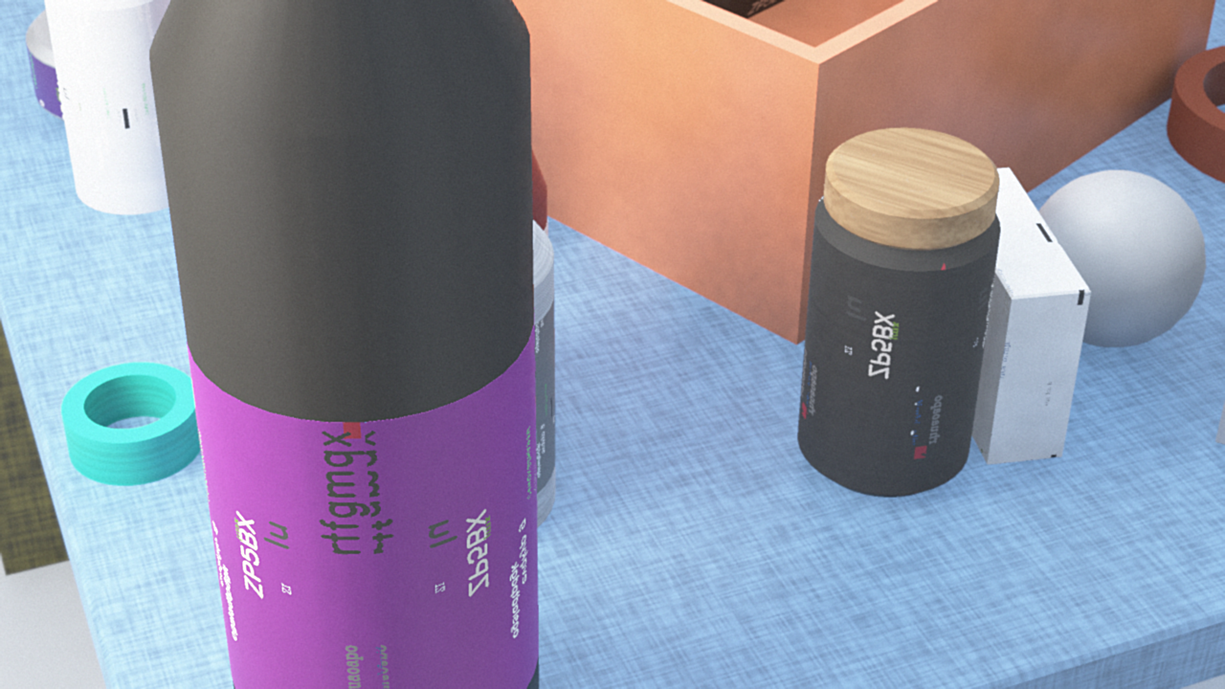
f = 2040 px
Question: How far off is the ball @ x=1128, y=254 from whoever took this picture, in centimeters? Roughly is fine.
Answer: 74

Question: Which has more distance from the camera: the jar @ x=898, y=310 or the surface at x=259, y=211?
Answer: jar @ x=898, y=310

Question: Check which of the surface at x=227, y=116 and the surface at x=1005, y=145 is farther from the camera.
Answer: surface at x=1005, y=145

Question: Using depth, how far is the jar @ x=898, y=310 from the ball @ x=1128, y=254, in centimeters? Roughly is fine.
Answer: 13

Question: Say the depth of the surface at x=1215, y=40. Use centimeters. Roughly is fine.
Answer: 99

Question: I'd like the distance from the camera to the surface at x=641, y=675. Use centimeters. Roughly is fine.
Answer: 63

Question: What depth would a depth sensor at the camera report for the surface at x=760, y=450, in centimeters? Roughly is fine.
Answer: 73

